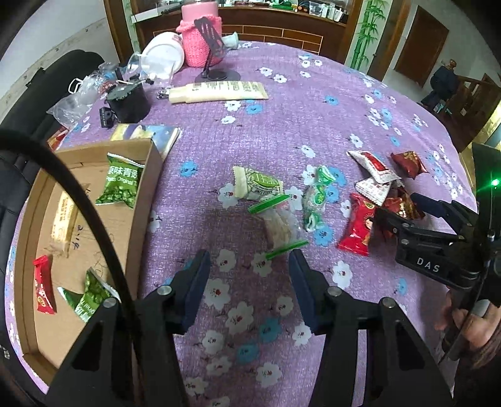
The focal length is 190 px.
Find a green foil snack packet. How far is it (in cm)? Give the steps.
Location: (253, 185)
Endpoints: (255, 200), (259, 172)
Apparent size = √((259 - 255)² + (200 - 172)²) = 28 px
Physical size ≈ 2.5 cm
Distance from the camera = focal length × physical size / apparent size = 190 × 2.5 / 28 = 17.0 cm
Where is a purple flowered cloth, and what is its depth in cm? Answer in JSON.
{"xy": [249, 349], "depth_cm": 12.0}
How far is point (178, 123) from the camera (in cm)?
22.1
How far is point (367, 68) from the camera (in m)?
0.76
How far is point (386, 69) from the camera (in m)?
0.63
